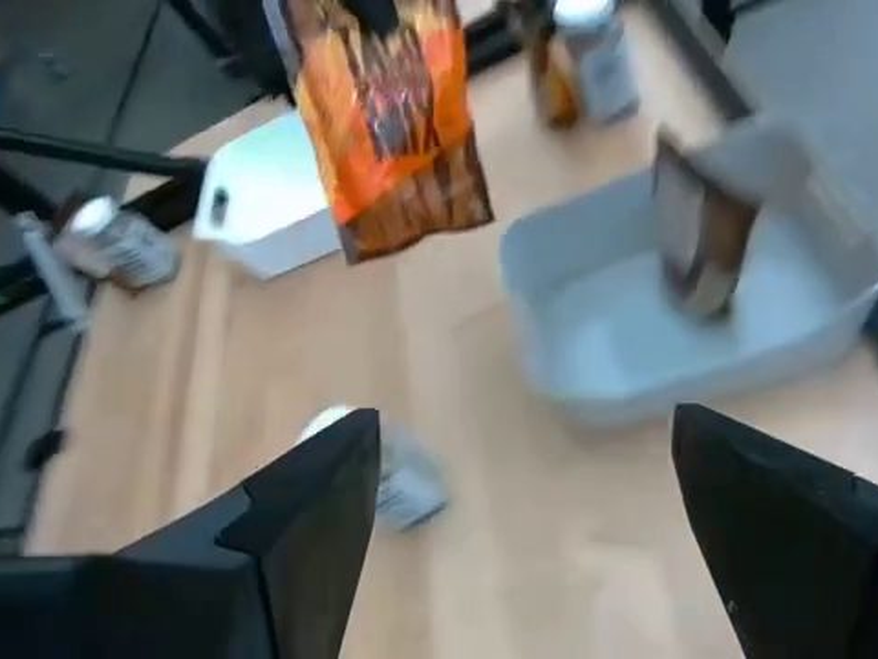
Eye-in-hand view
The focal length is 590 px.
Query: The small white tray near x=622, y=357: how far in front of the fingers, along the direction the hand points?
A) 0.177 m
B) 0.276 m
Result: B
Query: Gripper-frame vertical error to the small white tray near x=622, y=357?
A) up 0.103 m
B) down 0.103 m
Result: B
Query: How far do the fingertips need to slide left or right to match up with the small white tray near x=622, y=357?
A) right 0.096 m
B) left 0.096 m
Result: A
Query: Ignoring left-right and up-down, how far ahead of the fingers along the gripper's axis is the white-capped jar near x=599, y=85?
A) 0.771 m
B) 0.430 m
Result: B
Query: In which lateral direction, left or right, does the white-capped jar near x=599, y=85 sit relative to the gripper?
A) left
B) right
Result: B
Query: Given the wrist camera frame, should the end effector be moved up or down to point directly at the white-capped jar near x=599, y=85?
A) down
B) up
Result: B
